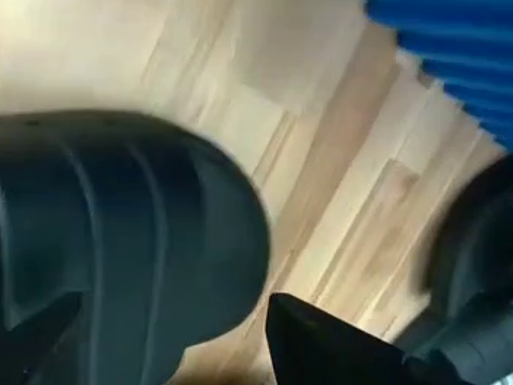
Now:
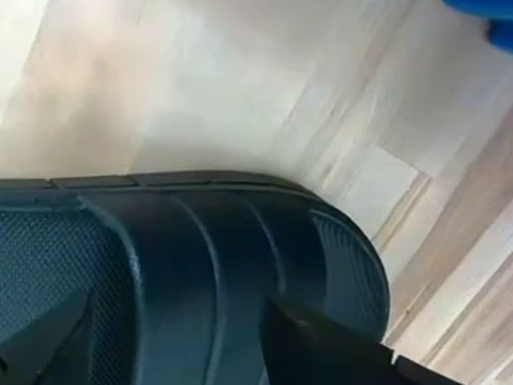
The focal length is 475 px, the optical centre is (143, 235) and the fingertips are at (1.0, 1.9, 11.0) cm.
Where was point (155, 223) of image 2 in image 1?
[22, 155]
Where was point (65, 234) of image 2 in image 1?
out of view
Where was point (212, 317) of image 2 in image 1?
[88, 256]
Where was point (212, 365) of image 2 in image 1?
[96, 306]
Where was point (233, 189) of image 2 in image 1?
[107, 120]
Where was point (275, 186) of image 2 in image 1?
[151, 121]
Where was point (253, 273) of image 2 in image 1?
[132, 213]
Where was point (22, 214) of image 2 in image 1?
out of view
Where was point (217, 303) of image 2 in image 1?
[93, 242]
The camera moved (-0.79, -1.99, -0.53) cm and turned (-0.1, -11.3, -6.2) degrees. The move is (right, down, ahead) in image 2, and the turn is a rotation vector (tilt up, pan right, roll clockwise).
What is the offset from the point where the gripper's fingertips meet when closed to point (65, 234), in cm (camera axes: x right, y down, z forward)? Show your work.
Same point in image 1: out of view, so can't triangulate
Estimated depth: about 13.9 cm
Right of the camera = (x - centre x) * depth / focal length = (65 - 143) * 13.9 / 475 = -2.3 cm
Down from the camera = (y - centre y) * depth / focal length = (234 - 235) * 13.9 / 475 = 0.0 cm
From the fingertips = (right, down, depth) - fingertips = (-2.3, 0.0, 13.9) - (1.0, 1.9, 11.0) = (-3.3, -1.9, 2.9) cm
If I closed now, would that point be between the fingertips? no
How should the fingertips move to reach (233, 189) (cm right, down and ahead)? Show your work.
Same point in image 1: (107, 120)
Lens distortion: small
Corrected for the turn = (107, 120) rotated by (0.1, 11.3, 6.2) degrees = (214, 120)
Parallax in y = 120 - 189 = -69 px
Pixels from centre = 120 - 235 = -115 px
Depth = (focal length * move down - pixels from centre * move ahead) / parallax = (475 * (-1.99) - (-115) * (-0.53)) / (-69) = (-945.25 - 60.95) / (-69) = -1006.2 / (-69) = 14.6 cm
Right of the camera = (x - centre x) * depth / focal length = (233 - 143) * 14.6 / 475 = 2.8 cm
Down from the camera = (y - centre y) * depth / focal length = (189 - 235) * 14.6 / 475 = -1.4 cm
From the fingertips = (right, down, depth) - fingertips = (2.8, -1.4, 14.6) - (1.0, 1.9, 11.0) = (1.8, -3.3, 3.6) cm
If I closed now, would that point be between the fingertips? no
